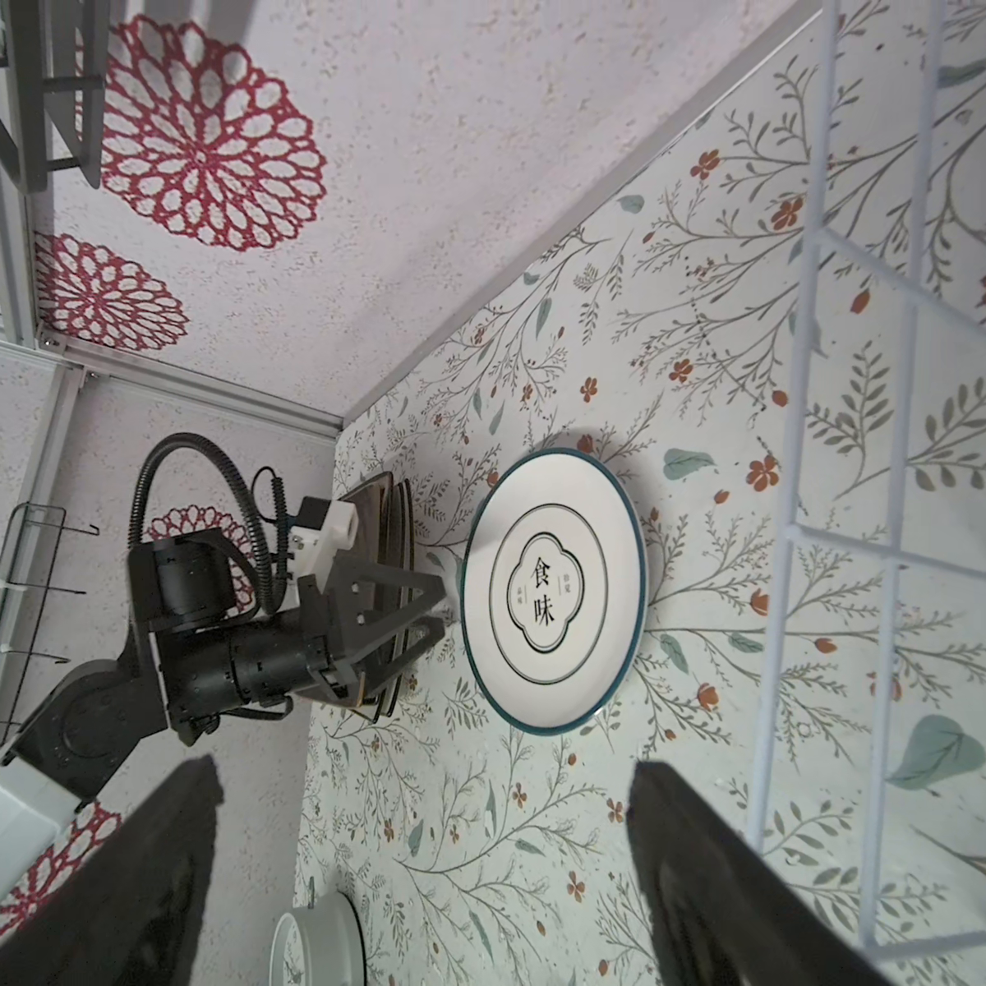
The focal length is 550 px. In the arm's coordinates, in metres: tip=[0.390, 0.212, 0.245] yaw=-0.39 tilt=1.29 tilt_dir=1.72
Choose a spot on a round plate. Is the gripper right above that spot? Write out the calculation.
Round plate: at (551, 588)
Where the gripper would land: (981, 793)
Gap right in the image ≈ -0.190 m
Gap up in the image ≈ 0.124 m
Image right, in the arm's axes = (cos(yaw), sin(yaw)) = (cos(-0.39), sin(-0.39)) = (0.925, -0.380)
Image up, in the arm's axes = (-sin(yaw), cos(yaw)) = (0.380, 0.925)
Move = gap right · image right + gap up · image up = -0.190 · (0.925, -0.380) + 0.124 · (0.380, 0.925) = (-0.129, 0.187) m
Goal = tip + move = (0.390, 0.212) + (-0.129, 0.187) = (0.261, 0.399) m
Distance to move = √((-0.129)² + 0.187²) = 0.227 m
Lined up (within 0.02 m)? 0.227 ≥ 0.02, so no
